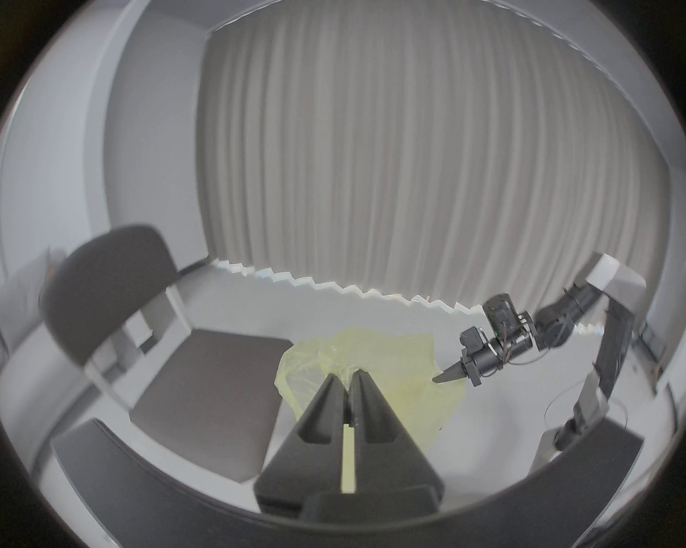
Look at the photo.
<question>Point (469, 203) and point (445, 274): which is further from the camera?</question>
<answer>Point (445, 274).</answer>
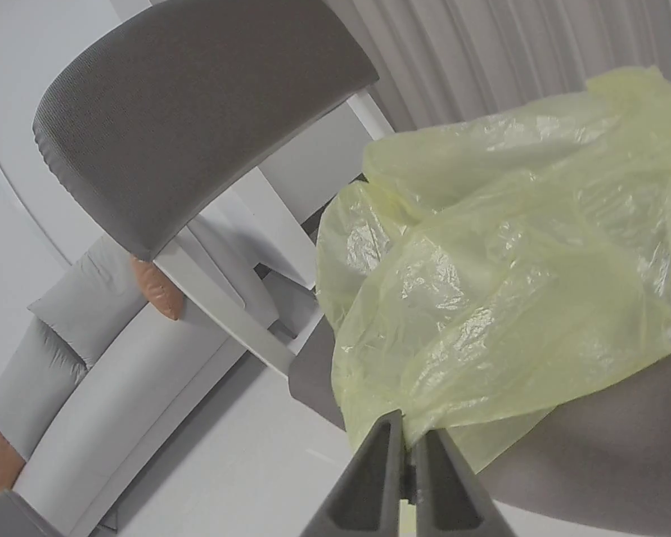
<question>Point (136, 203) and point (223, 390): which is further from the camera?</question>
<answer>Point (223, 390).</answer>
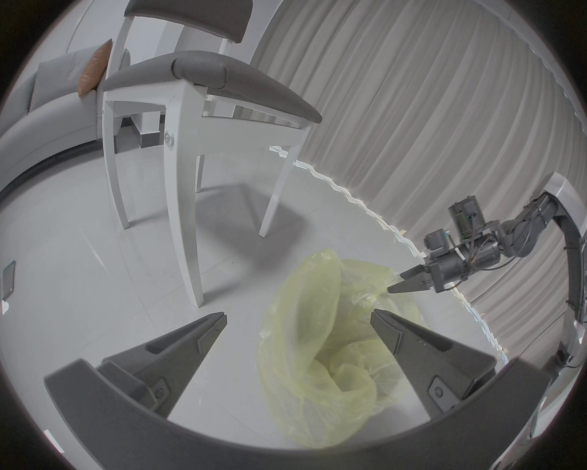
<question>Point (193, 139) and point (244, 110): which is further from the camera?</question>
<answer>Point (244, 110).</answer>
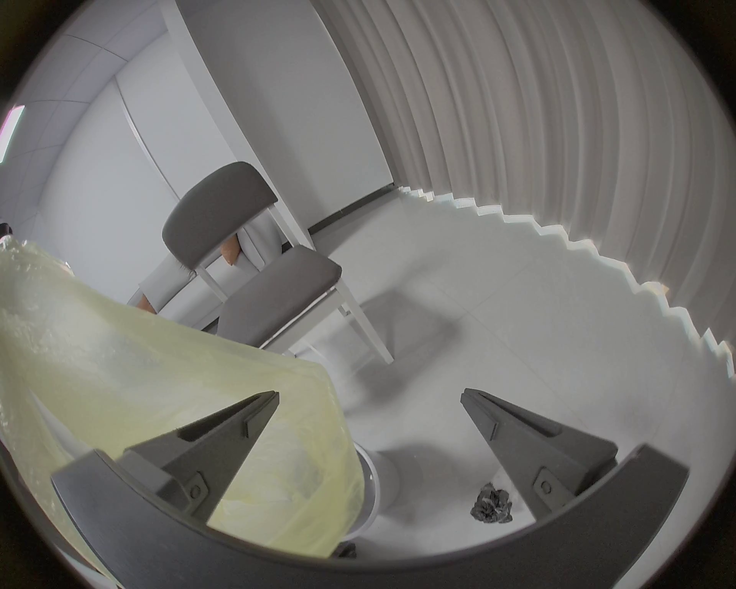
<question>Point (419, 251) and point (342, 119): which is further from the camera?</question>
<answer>Point (342, 119).</answer>
